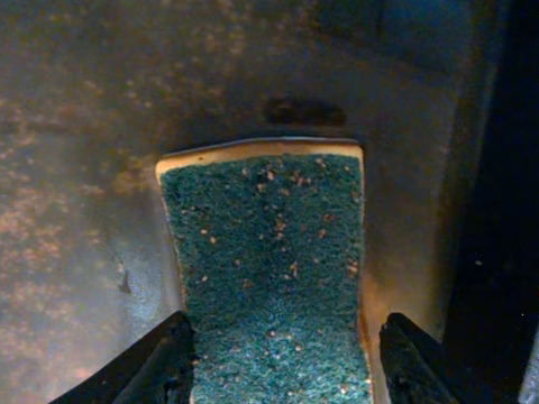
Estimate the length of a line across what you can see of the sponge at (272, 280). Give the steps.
Physical size ≈ 4.2 cm
Edges: (184, 285), (357, 277)
Size in the image = √((357 - 184)² + (285 - 277)²) = 173 px
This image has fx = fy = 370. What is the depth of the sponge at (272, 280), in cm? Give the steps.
Depth = focal length · physical size / size in the image = 370 · 4.2 / 173 = 9.0 cm
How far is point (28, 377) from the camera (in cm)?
12.0
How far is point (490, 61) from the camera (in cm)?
10.8
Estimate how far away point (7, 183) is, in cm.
11.0
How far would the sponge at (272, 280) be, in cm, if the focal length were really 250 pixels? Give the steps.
Depth = focal length · physical size / size in the image = 250 · 4.2 / 173 = 6.1 cm
